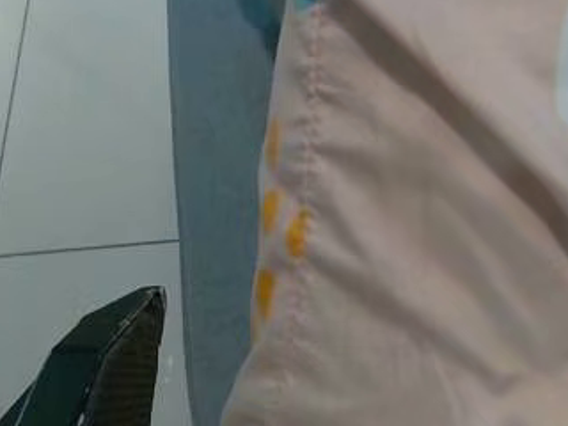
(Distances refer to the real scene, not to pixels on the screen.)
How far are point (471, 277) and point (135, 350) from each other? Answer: 10.6 centimeters.
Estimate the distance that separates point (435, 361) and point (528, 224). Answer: 4.2 centimeters.
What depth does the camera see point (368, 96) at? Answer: 19.9 centimeters.
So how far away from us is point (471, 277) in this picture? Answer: 18.1 centimeters.
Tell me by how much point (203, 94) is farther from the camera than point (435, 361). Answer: 31.4 centimeters.
